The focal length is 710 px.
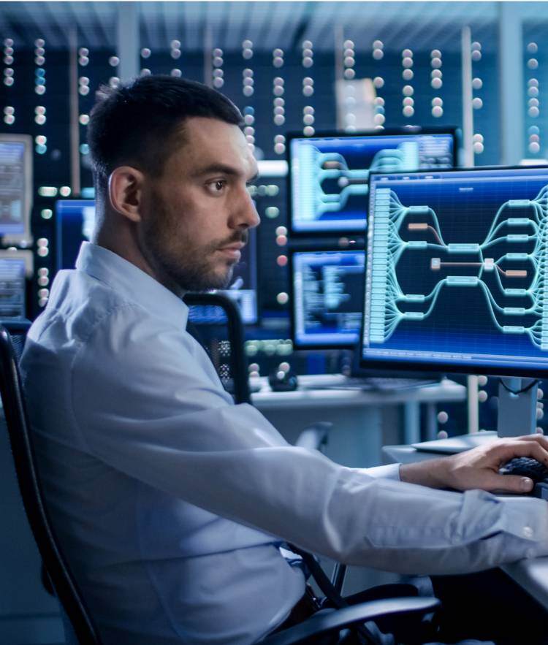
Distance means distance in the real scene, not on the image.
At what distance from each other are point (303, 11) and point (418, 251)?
4854mm

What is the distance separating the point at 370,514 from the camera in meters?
0.76

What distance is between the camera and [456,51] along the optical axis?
6.00 meters

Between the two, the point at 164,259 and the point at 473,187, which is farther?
the point at 473,187

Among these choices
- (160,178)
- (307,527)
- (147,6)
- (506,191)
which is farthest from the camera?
(147,6)

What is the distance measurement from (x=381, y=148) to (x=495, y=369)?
1.01 meters

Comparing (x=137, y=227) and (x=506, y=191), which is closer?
(x=137, y=227)

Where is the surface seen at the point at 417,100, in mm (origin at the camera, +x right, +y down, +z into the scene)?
(1197, -1851, 5926)

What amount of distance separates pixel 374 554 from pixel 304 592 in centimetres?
28

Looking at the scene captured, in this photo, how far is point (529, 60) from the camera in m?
5.79

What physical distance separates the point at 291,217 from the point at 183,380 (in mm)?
1387

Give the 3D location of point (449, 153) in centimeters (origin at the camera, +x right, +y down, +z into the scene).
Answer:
(52, -50, 211)

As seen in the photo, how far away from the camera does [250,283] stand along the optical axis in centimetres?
219

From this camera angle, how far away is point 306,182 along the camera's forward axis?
2123 millimetres

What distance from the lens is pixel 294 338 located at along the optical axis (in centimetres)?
205

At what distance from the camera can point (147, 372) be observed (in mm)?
783

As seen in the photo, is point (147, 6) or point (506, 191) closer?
point (506, 191)

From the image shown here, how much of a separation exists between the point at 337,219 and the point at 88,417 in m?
1.45

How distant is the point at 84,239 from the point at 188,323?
38.4 inches

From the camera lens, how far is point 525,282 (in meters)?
1.32

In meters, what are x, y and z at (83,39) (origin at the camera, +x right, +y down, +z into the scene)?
(-1.59, -2.36, 5.93)

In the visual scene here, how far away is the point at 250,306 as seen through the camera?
7.22 feet

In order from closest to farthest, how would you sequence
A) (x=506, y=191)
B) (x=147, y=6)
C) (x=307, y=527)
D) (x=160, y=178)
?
(x=307, y=527), (x=160, y=178), (x=506, y=191), (x=147, y=6)
